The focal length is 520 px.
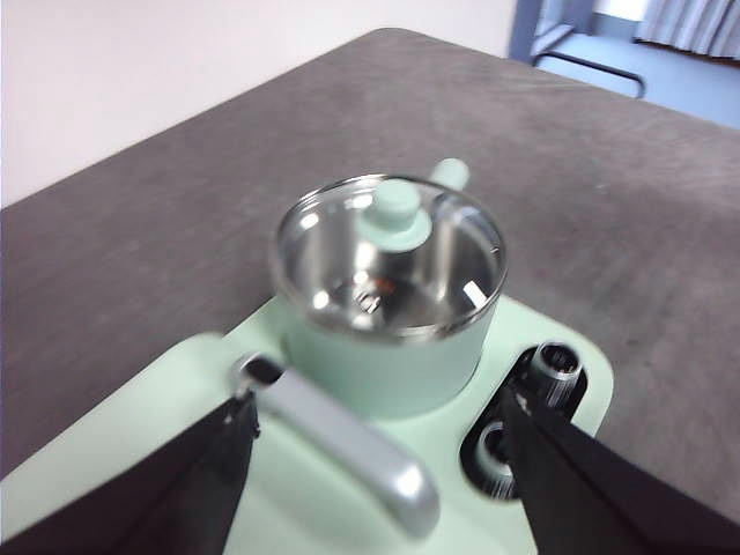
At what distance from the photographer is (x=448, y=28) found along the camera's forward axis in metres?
1.230

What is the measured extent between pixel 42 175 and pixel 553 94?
727 millimetres

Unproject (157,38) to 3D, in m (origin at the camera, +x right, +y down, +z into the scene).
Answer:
(-0.275, -0.298, 0.658)

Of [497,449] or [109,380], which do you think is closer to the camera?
[497,449]

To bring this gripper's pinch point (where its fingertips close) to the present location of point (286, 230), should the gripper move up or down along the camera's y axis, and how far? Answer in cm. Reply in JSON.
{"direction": "up", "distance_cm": 6.3}

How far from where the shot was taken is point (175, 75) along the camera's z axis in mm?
700

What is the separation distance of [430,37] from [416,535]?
92.4cm

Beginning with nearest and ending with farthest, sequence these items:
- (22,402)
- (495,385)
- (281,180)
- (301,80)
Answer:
(495,385) < (22,402) < (281,180) < (301,80)

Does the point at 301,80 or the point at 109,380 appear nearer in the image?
the point at 109,380

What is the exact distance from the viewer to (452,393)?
371mm

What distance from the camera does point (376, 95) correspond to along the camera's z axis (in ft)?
2.683

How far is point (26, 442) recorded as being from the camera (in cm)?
39.8

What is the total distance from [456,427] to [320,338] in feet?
0.388

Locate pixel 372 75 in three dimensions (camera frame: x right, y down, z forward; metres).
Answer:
(-0.010, -0.332, 0.864)

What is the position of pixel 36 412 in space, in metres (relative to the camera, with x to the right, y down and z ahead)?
(-0.271, 0.106, 0.417)

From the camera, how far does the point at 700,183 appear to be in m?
0.679

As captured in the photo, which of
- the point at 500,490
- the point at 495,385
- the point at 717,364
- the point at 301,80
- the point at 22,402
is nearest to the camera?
the point at 500,490

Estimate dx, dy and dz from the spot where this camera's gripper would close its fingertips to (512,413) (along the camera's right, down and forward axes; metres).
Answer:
(0.033, 0.005, 0.010)

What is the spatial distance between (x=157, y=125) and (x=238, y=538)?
23.68 inches

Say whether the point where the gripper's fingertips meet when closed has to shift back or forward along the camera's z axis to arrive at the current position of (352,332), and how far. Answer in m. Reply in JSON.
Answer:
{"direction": "forward", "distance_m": 0.181}

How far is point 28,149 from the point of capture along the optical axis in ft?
1.942

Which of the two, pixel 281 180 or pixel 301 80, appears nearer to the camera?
pixel 281 180

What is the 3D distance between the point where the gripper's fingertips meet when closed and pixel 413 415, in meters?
0.251

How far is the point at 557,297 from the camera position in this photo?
52.7 cm

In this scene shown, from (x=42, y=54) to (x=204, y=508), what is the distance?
62.5 centimetres

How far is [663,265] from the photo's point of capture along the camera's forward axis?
0.566 metres
